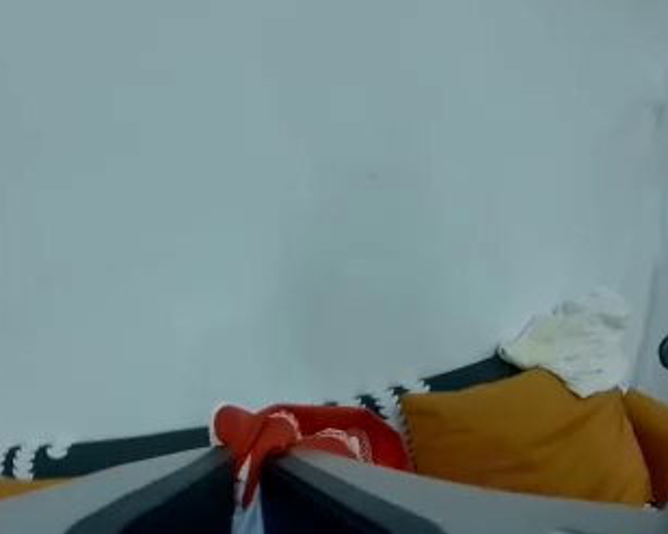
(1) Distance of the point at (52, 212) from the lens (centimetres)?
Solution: 34.6 centimetres
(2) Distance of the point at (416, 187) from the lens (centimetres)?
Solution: 54.5 centimetres
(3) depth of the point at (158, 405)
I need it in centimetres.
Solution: 44.2 centimetres
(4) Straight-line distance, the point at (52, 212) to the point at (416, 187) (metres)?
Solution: 0.562 metres
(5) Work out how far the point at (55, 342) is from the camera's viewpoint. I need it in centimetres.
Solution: 36.7 centimetres
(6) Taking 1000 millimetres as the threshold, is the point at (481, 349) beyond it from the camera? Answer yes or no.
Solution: no
